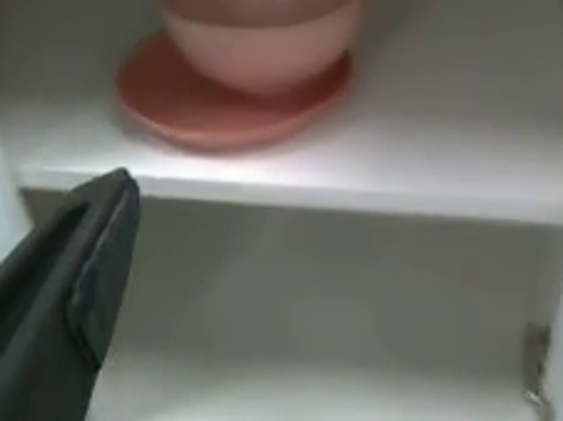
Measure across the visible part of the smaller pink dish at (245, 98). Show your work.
True size ~ 14.8 cm
Edge pixels: (117, 83), (327, 109)
Size in pixels = sqrt((327 - 117)**2 + (109 - 83)**2) = 212 px
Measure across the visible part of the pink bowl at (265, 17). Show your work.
True size ~ 12.1 cm
Edge pixels: (165, 17), (357, 17)
Size in pixels = 357 - 165 = 192 px
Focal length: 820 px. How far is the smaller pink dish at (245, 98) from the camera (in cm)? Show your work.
Depth = focal length * true size / size in pixels = 820 * 14.8 / 212 = 57.2 cm
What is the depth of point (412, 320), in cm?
76.5
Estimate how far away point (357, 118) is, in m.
0.548
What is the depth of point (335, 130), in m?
0.541
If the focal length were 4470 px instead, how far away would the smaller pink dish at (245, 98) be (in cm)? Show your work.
Depth = focal length * true size / size in pixels = 4470 * 14.8 / 212 = 312.1 cm
